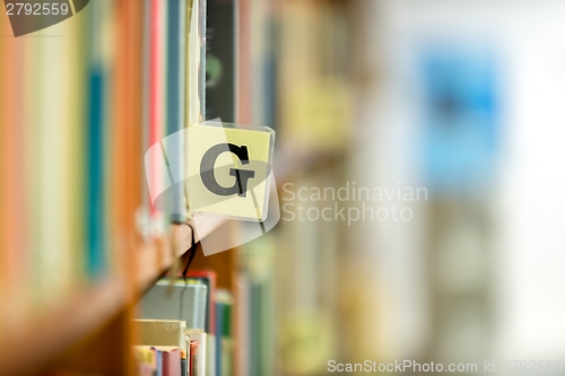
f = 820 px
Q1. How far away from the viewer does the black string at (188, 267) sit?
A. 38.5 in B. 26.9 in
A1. B. 26.9 in

